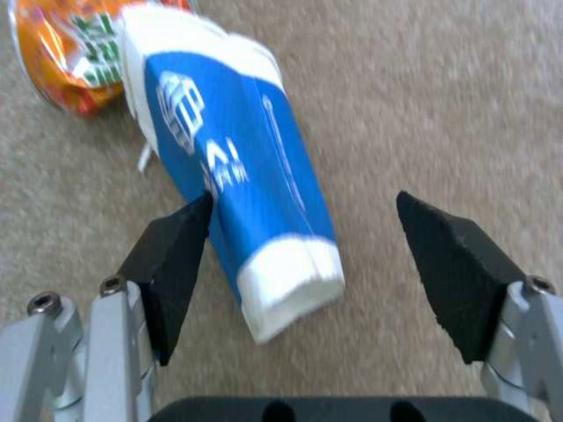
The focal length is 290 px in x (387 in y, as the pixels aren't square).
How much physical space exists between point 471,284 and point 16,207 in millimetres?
249

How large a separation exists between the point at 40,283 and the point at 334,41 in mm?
222

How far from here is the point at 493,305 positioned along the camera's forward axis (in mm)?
81

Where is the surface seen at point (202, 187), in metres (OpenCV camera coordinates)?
(-0.039, -0.008, 0.142)

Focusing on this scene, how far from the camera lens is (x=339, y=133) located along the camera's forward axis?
18.3 cm

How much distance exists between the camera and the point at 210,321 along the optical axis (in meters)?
0.16

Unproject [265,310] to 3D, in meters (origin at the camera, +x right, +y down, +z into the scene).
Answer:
(-0.006, 0.032, 0.119)

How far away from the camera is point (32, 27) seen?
15.3 centimetres

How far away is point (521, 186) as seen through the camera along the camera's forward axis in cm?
16.6

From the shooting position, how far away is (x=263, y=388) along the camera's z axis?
147mm

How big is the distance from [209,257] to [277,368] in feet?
0.20

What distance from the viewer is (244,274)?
0.405 feet

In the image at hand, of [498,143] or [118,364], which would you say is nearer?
[118,364]

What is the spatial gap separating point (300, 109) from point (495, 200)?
12.4 centimetres

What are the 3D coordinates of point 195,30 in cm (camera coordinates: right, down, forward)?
(-4.5, -7.2, 15.2)

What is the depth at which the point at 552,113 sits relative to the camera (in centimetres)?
17.6

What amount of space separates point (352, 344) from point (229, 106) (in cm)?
11.2

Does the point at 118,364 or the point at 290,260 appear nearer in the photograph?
the point at 118,364

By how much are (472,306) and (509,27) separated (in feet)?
0.61

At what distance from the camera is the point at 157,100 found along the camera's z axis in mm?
143

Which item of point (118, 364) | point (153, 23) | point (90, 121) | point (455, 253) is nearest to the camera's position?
point (118, 364)

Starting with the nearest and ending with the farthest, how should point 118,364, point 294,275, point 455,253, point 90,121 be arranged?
point 118,364, point 455,253, point 294,275, point 90,121
